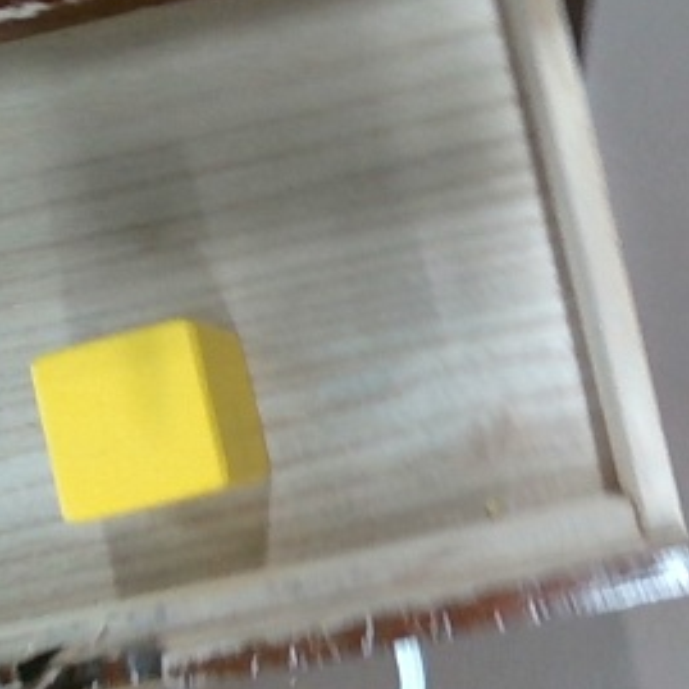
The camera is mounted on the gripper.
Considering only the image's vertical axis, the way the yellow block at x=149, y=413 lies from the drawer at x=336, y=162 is down.
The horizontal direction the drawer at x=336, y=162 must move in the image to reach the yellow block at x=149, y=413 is left.
